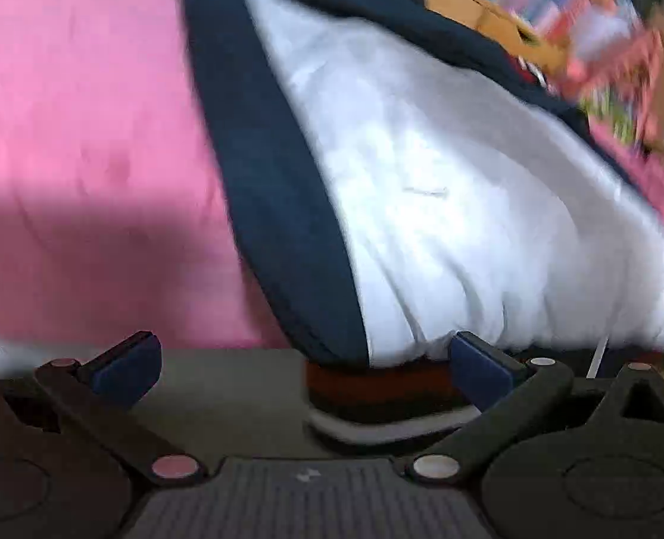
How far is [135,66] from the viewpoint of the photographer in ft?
0.587

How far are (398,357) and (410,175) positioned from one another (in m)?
0.072

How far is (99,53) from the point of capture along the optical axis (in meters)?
0.175

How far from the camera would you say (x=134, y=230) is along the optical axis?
0.121 metres

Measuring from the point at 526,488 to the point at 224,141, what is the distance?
0.469 feet

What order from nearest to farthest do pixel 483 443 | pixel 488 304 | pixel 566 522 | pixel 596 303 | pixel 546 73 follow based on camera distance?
pixel 566 522 < pixel 483 443 < pixel 488 304 < pixel 596 303 < pixel 546 73

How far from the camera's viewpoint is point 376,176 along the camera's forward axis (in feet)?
0.539

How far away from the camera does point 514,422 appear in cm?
7.3

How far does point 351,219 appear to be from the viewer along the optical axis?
0.486 ft

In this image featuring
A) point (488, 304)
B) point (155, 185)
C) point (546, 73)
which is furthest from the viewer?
point (546, 73)

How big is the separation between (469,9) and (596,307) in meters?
0.637

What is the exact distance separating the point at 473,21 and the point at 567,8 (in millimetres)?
261

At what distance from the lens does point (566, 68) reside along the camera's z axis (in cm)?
68.1

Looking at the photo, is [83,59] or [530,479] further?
[83,59]

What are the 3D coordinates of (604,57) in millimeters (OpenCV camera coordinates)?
(526, -385, 657)

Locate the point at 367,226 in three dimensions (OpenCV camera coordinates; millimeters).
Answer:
(12, -14, 148)

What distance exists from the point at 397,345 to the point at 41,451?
0.111m

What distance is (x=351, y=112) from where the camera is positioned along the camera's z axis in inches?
7.48

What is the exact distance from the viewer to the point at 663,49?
55.2 centimetres

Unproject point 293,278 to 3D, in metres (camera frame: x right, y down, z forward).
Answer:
(-0.011, 0.003, 0.134)

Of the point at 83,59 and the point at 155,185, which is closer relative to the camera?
the point at 155,185

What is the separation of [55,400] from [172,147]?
0.347 ft

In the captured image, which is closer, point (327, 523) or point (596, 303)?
point (327, 523)
